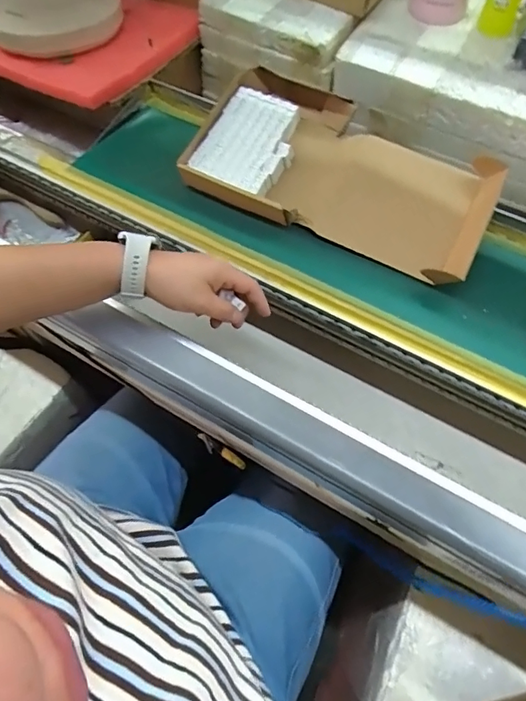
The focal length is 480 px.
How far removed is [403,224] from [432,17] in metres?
0.335

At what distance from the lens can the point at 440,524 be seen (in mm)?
396

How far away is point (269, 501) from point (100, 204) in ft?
1.327

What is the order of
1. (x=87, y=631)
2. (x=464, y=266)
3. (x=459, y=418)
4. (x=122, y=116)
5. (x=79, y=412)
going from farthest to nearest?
(x=79, y=412) → (x=122, y=116) → (x=459, y=418) → (x=464, y=266) → (x=87, y=631)

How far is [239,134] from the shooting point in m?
0.551

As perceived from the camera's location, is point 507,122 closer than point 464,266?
No

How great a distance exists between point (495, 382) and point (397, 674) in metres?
0.334

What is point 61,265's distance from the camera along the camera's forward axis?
0.411 m

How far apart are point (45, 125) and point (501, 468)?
79.4cm

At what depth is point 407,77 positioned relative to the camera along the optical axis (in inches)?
22.92

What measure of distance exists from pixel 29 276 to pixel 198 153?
0.252 m

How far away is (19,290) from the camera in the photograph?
42.0 cm

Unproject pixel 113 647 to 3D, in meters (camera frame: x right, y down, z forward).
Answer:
(-0.077, 0.153, 0.271)

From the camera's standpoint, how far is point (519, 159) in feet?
1.962

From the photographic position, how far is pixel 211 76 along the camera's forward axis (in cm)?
73.4

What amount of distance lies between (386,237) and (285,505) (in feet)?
1.115

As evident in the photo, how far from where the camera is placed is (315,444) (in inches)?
17.12

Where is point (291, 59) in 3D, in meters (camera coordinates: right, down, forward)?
(0.041, -0.425, 0.653)

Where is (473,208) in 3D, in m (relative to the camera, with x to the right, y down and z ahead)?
(0.236, -0.159, 0.508)

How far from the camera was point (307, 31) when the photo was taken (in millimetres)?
626

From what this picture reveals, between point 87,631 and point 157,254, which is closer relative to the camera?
point 87,631

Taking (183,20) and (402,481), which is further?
(183,20)

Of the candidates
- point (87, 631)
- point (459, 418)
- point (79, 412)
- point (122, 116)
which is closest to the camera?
point (87, 631)
